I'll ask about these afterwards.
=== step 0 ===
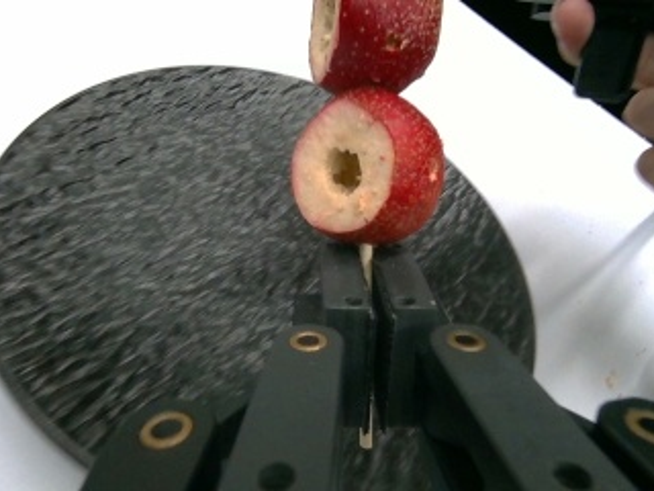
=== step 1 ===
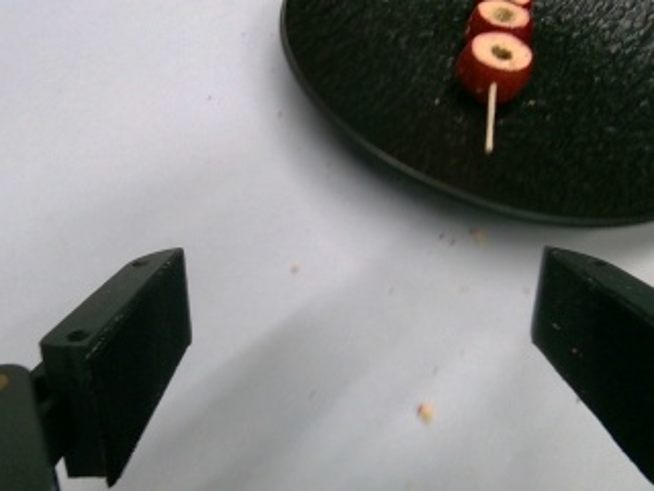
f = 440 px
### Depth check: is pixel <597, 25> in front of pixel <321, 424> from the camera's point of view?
no

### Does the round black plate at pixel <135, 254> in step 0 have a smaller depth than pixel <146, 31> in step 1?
yes

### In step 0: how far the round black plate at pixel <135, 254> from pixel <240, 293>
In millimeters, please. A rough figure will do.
38 mm

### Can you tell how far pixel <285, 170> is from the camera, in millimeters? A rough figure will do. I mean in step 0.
208 mm

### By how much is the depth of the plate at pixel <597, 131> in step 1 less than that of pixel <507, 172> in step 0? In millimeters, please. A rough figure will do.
99 mm

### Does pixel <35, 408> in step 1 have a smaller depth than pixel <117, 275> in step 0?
yes

